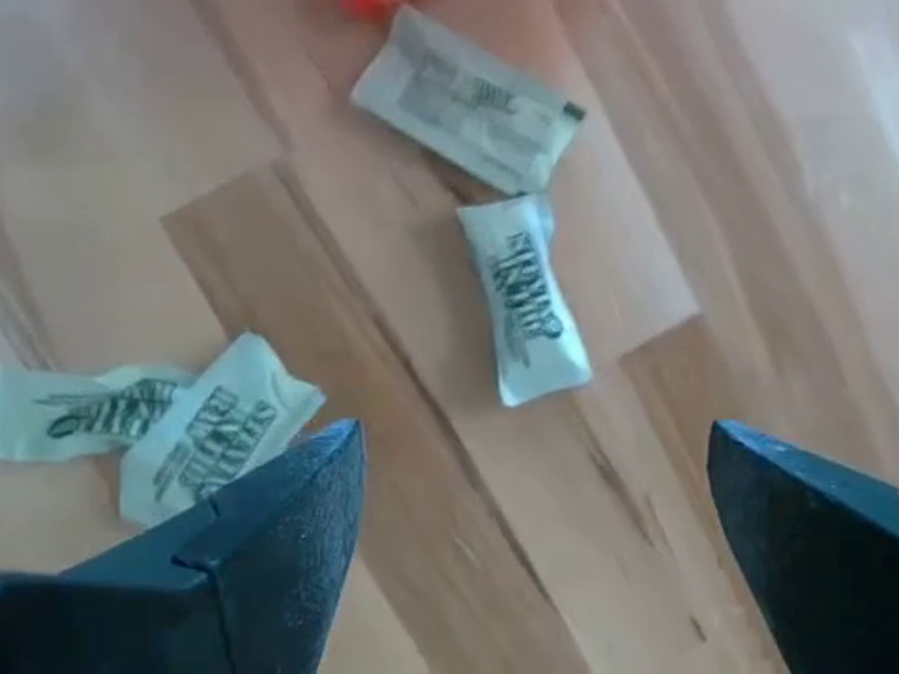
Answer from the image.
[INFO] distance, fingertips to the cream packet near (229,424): 102 millimeters.
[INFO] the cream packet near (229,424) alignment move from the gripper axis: Left 82 millimeters, down 26 millimeters.
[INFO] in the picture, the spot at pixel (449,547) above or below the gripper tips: Below.
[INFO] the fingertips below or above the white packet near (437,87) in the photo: Below.
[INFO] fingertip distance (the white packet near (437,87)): 118 millimeters.
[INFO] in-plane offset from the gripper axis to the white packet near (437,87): Left 25 millimeters, up 62 millimeters.
